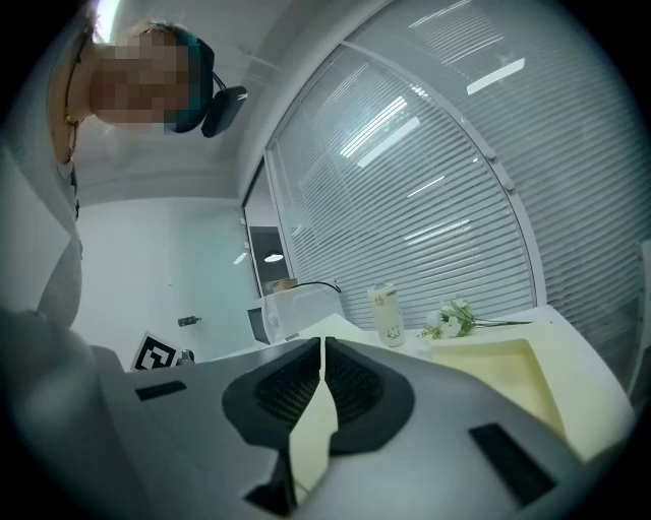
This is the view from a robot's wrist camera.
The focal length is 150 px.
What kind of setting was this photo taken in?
It was taken indoors, in a bright room with pale walls and glass panels.
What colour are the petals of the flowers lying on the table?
The petals are white.
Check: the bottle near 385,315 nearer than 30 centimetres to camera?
No
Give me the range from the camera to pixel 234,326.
Roughly 143.2 centimetres
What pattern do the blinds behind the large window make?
They make a pattern of narrow horizontal stripes.
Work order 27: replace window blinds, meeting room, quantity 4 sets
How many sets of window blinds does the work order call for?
4 sets
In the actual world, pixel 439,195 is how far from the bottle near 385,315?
Roughly 40.2 centimetres
